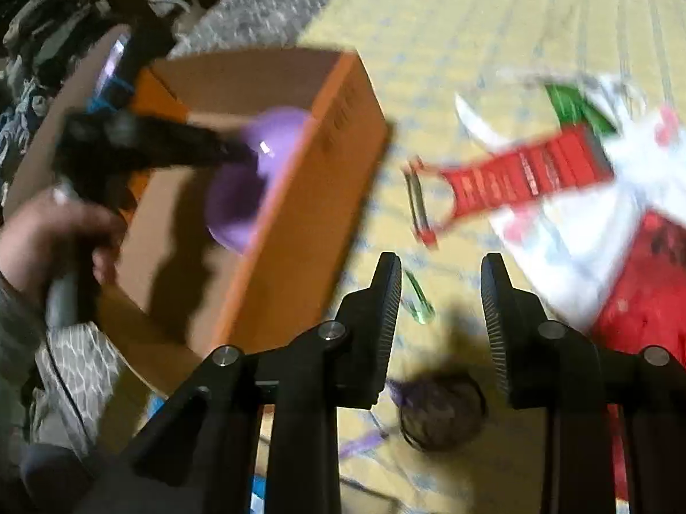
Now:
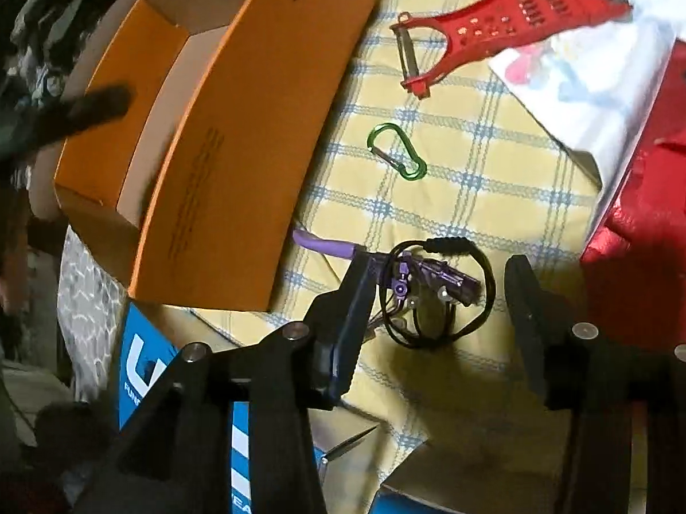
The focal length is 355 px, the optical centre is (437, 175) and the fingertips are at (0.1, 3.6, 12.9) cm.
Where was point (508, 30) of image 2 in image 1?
[508, 190]
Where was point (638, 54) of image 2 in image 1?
[615, 222]
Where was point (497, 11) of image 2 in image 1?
[500, 171]
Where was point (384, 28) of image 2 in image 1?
[395, 166]
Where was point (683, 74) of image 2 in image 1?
[649, 245]
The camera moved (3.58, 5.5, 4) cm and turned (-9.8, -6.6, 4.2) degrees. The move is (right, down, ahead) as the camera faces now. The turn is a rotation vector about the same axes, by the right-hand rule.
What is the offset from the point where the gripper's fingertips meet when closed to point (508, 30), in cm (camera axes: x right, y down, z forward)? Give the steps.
Match in image 1: (508, 190)
Lens distortion: too large to triangulate
Estimated depth ≈ 20.7 cm
Right of the camera ≈ 4.4 cm
Down from the camera ≈ -9.1 cm
From the fingertips = (right, down, depth) − fingertips = (4.4, -9.1, 20.7) − (0.1, 3.6, 12.9) = (4.3, -12.7, 7.8) cm
Between the fingers? no
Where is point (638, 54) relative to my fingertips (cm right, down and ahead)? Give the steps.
Match in image 1: (615, 222)
Lens distortion: too large to triangulate
Estimated depth ≈ 17.2 cm
Right of the camera ≈ 11.5 cm
Down from the camera ≈ -7.0 cm
From the fingertips = (right, down, depth) − fingertips = (11.5, -7.0, 17.2) − (0.1, 3.6, 12.9) = (11.4, -10.6, 4.3) cm
Between the fingers? no
